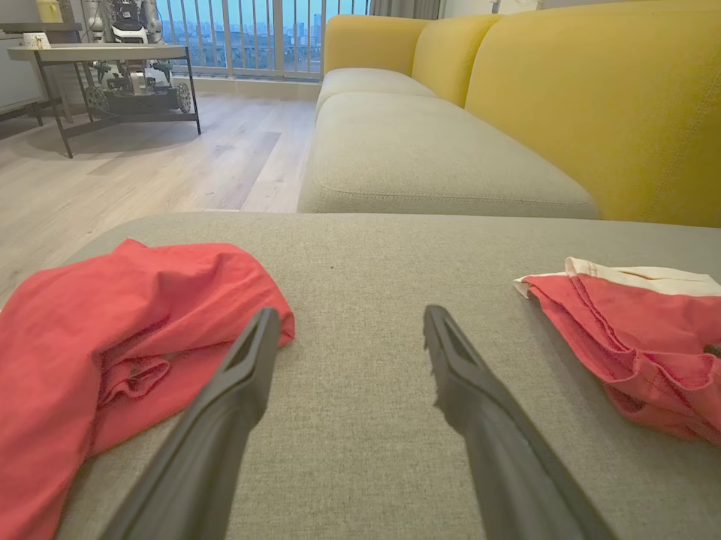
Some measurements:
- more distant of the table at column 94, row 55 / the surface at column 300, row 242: the table at column 94, row 55
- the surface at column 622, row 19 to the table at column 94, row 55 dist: 1.821m
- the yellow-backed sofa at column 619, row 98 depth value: 0.660m
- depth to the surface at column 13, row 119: 2.069m
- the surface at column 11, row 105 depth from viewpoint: 1.730m
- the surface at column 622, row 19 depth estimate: 0.683m
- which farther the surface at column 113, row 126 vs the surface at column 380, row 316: the surface at column 113, row 126
